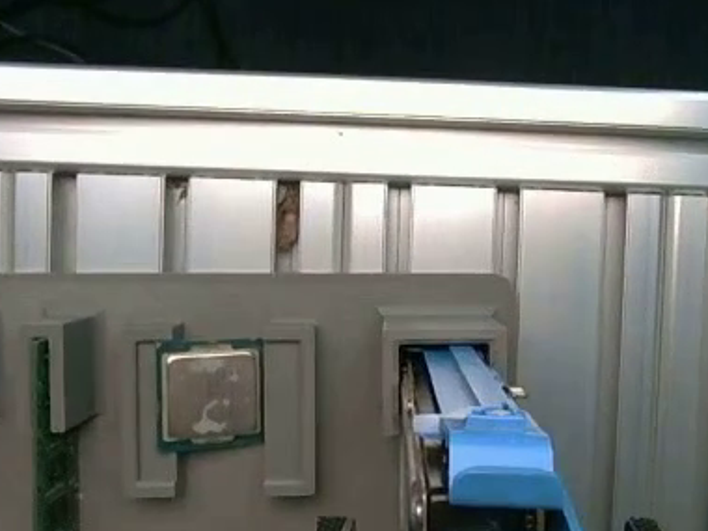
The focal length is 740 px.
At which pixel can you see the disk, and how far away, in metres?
(477, 474), 0.112 metres

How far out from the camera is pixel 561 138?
0.263 meters

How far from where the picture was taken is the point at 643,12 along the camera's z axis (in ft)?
3.418

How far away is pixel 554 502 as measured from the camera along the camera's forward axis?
113 mm

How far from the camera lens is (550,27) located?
105.6 cm

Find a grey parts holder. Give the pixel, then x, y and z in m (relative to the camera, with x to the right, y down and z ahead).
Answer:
(228, 332), at (-0.043, 0.023, 0.264)

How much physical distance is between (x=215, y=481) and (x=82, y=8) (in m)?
1.025

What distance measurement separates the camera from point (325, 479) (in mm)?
264

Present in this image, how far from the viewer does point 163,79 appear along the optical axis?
0.891 feet

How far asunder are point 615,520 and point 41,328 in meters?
0.210

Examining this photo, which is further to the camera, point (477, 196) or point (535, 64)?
point (535, 64)

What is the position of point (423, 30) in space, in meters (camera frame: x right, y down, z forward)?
(0.104, -0.345, 1.073)

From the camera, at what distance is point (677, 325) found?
0.859 ft

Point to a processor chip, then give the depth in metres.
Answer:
[211, 394], 0.258 metres

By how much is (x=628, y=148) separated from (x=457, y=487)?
188mm

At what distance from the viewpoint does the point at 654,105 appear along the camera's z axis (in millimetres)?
258

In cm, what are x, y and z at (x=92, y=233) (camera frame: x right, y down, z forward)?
(-9.2, -1.1, 27.6)

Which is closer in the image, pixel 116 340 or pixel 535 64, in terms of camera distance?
pixel 116 340

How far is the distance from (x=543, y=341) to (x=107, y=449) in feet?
0.524

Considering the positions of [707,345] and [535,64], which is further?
[535,64]
